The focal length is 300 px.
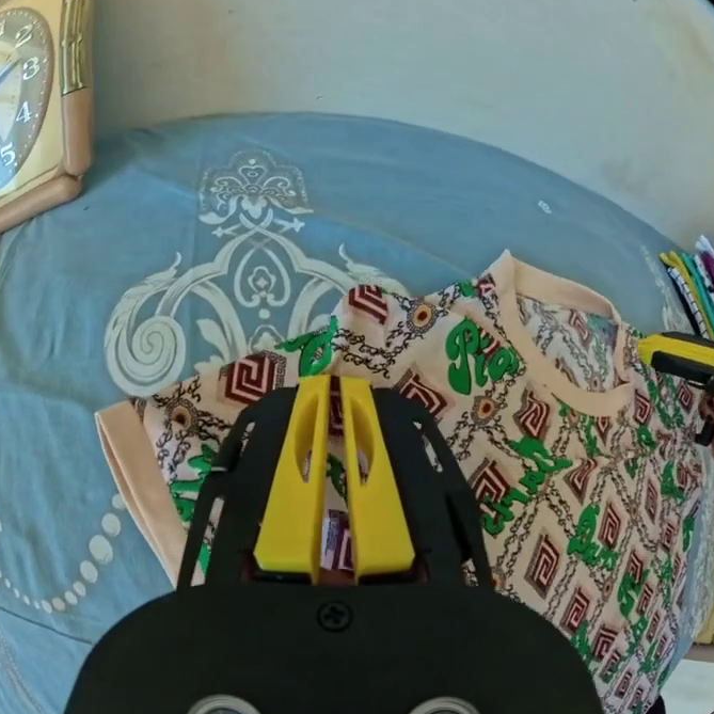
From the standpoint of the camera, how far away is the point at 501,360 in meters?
0.23

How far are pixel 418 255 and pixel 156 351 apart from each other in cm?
23.1

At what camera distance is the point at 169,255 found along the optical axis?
215 millimetres

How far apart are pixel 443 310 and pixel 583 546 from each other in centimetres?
24.8

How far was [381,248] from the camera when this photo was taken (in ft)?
0.85

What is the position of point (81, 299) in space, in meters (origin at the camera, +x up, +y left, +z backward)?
(0.055, 0.228, -0.183)

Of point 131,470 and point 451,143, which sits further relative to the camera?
point 451,143

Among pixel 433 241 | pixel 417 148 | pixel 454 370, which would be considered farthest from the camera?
pixel 417 148

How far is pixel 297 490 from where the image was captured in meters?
0.07

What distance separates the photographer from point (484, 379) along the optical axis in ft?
0.73

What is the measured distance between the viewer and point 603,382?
264 millimetres

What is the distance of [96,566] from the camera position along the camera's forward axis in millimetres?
115

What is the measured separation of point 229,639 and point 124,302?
0.24 meters

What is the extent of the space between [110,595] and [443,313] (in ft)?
1.04

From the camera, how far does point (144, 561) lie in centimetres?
12.8

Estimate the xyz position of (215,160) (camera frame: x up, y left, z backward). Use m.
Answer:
(0.223, 0.152, -0.272)

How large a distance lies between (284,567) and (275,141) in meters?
0.40

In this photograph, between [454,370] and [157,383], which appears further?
[454,370]

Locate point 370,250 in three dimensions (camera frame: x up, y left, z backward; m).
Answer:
(0.094, -0.013, -0.256)

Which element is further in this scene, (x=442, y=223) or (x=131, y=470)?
(x=442, y=223)

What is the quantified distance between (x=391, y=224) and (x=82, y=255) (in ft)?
0.97

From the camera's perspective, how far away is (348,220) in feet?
0.87

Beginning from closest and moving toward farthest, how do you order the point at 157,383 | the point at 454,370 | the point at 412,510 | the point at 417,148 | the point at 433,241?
the point at 412,510 → the point at 157,383 → the point at 454,370 → the point at 433,241 → the point at 417,148
